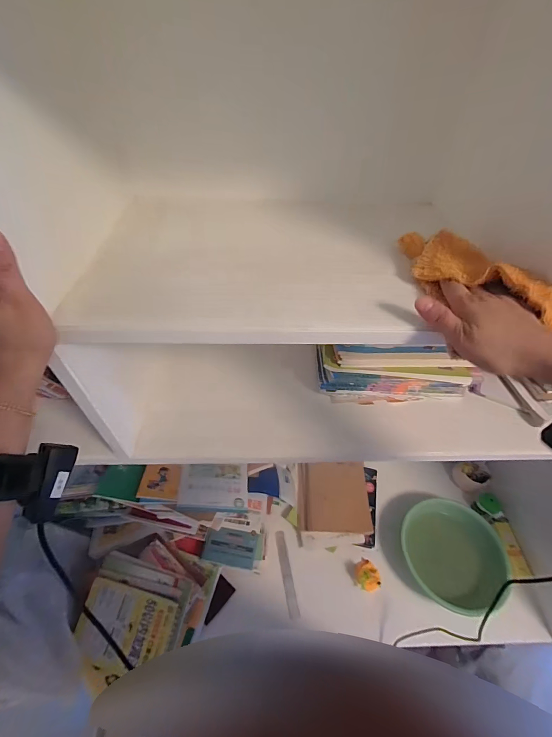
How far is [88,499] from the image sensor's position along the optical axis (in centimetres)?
91.0

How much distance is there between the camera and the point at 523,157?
0.329 m

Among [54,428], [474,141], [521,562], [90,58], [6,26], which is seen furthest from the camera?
[521,562]

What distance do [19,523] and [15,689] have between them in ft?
1.055

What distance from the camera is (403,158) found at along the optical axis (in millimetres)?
405

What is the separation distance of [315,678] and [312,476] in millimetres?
491

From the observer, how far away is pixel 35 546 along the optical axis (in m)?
0.816

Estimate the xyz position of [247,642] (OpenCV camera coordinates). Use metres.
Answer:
(-0.073, 0.707, 0.835)

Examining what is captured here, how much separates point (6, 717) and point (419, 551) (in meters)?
0.997

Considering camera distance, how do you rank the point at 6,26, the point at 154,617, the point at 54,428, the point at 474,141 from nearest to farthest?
1. the point at 6,26
2. the point at 474,141
3. the point at 54,428
4. the point at 154,617

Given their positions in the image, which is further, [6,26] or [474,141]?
[474,141]

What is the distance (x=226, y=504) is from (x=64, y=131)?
77.9 centimetres

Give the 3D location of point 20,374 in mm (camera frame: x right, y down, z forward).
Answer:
(-210, 5, 264)

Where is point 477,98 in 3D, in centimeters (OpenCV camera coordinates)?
(21.4, -28.6, 34.2)

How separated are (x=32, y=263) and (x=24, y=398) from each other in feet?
0.383

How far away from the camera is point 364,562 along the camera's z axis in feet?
3.103

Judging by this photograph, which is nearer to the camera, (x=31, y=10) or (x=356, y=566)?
(x=31, y=10)

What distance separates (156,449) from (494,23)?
662 millimetres

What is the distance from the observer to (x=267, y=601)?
0.886m

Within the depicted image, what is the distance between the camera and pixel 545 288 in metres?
0.287

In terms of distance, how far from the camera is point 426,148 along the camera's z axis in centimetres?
38.8

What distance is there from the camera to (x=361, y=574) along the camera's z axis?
90.2cm

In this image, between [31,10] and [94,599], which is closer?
[31,10]
